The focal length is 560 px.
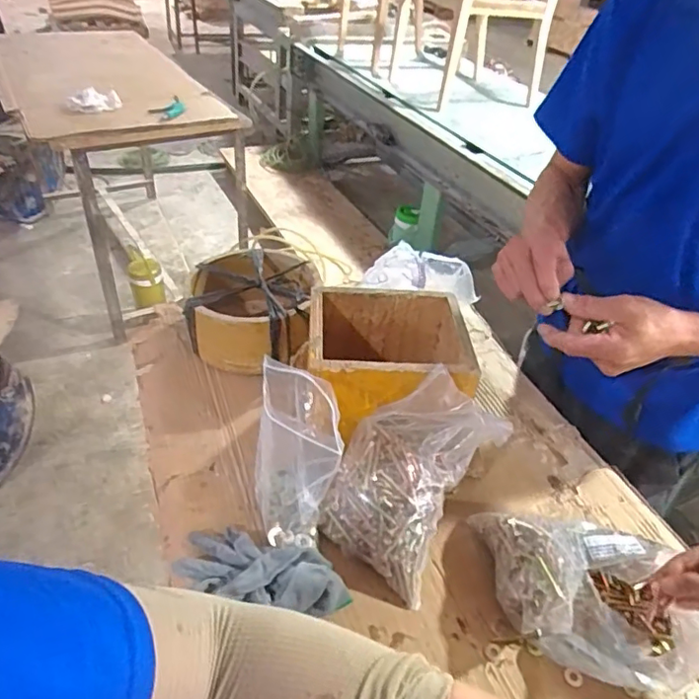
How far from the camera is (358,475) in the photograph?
668 millimetres

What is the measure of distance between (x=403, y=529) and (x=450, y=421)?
5.69 inches

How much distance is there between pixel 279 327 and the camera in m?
0.879

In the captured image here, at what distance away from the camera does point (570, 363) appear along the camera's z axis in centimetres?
96.7

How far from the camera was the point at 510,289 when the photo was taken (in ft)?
2.158

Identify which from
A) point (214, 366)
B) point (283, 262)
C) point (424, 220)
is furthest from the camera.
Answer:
point (424, 220)

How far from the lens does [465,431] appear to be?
699 millimetres

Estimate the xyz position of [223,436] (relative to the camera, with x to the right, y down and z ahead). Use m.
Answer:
(-0.179, 0.124, 0.804)

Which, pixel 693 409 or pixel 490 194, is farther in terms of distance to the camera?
pixel 490 194

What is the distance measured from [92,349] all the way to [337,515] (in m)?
1.865

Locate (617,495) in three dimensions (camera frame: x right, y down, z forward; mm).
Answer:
(372, 202, 783)

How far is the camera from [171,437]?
0.801 m

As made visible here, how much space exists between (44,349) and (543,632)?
2271 mm

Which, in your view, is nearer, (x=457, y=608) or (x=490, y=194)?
(x=457, y=608)

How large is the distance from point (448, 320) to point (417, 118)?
2.099 metres

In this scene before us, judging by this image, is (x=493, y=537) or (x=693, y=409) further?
(x=693, y=409)

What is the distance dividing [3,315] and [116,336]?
1.446 ft

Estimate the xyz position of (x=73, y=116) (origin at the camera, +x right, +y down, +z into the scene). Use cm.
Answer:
(-88.6, -74.6, 181.3)

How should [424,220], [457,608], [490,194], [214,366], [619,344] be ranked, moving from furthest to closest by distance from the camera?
[424,220]
[490,194]
[214,366]
[457,608]
[619,344]

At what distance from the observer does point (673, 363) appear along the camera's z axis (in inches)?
30.12

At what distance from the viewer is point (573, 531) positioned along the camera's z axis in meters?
0.684

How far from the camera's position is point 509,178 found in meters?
2.216

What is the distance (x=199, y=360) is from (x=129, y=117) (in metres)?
1.331
